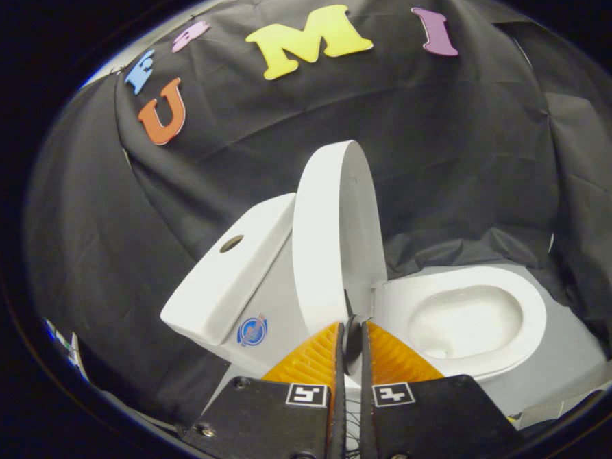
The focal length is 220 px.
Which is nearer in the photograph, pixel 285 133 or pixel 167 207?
pixel 285 133

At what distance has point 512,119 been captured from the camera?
0.473m

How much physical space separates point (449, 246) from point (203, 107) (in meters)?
1.398

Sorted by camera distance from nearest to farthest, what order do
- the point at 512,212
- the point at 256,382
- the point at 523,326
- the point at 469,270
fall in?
the point at 256,382 → the point at 523,326 → the point at 469,270 → the point at 512,212

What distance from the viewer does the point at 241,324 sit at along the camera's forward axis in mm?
231

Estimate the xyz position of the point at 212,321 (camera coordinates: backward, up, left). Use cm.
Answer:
(-20.3, -10.9, 10.6)

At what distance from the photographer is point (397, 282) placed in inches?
18.94

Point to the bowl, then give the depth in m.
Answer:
(465, 320), 0.426 m

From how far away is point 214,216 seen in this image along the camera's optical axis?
101.1 centimetres

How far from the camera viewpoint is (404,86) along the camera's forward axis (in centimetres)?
57.4

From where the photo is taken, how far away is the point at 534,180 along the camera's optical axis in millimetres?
527

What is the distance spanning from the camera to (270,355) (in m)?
0.248

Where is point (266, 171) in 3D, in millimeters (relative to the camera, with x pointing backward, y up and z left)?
(-874, 269, 169)

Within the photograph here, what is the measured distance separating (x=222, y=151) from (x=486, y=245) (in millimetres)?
1393

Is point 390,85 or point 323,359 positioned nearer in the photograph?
point 323,359

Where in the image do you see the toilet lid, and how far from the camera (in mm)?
(335, 234), 131 mm

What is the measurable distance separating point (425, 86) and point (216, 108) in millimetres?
807

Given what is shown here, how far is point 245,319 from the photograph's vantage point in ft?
0.781

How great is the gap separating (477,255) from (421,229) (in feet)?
1.227
